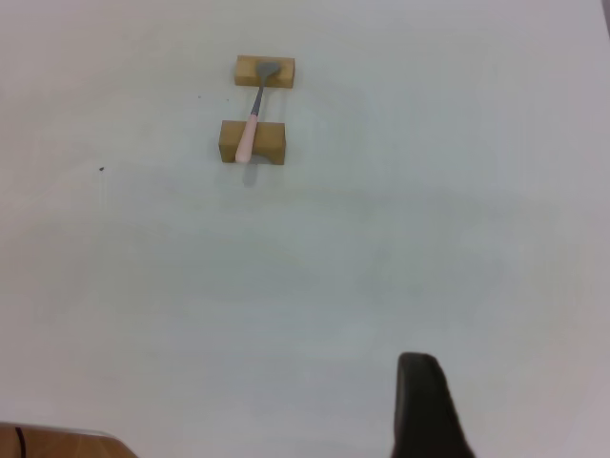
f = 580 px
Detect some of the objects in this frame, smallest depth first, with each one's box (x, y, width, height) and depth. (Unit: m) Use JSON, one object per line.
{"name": "pink handled spatula", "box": [235, 62, 45, 101], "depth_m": 0.528}
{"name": "brown wooden block", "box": [219, 120, 67, 45], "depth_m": 0.543}
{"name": "brown wooden block", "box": [234, 55, 61, 34], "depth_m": 0.608}

